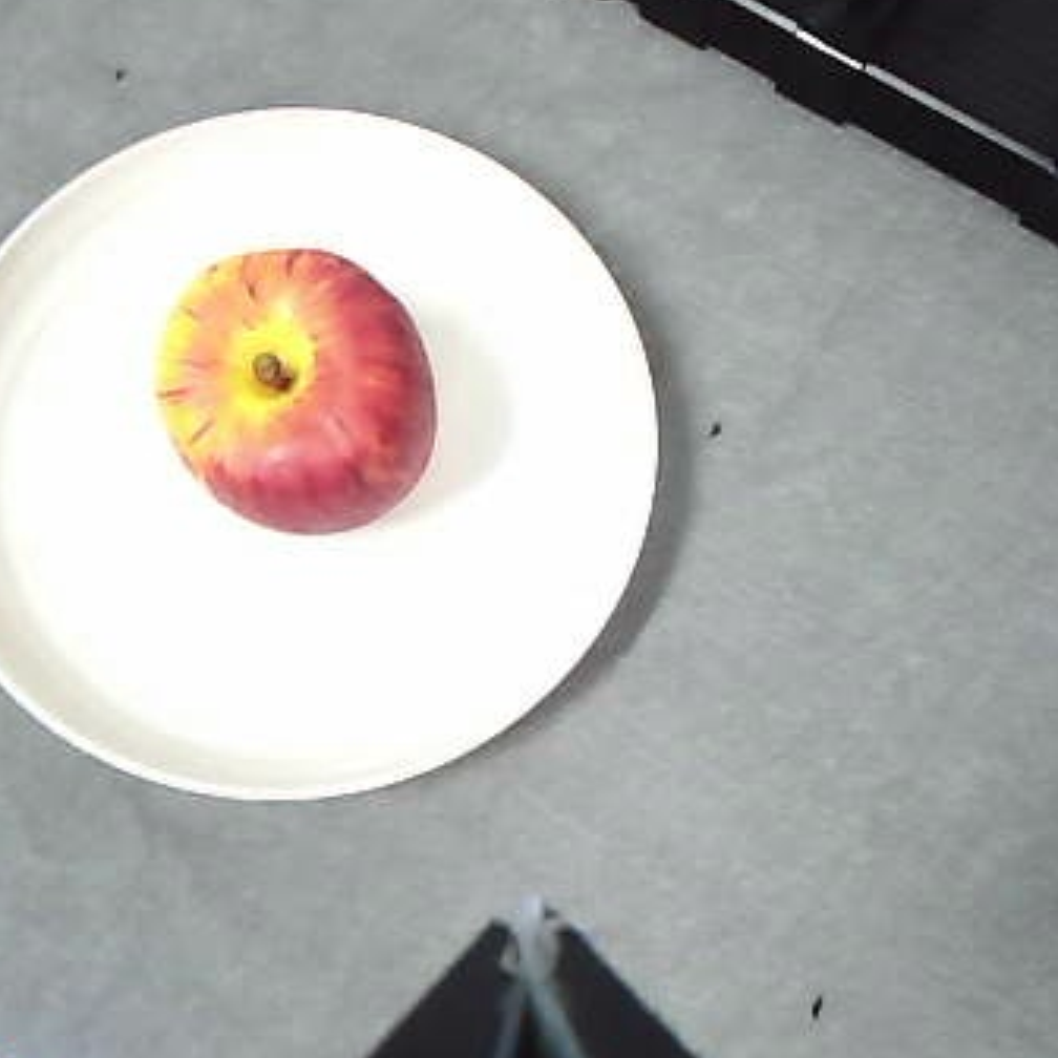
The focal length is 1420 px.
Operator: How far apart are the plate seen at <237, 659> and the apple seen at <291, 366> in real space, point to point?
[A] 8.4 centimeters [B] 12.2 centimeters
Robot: A
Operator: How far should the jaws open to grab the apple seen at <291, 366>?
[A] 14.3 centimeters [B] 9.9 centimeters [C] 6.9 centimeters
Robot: C
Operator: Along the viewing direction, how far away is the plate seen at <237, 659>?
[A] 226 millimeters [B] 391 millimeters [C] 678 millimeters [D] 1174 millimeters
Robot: B
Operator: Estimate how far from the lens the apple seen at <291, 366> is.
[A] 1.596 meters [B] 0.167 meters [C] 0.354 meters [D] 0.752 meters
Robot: C
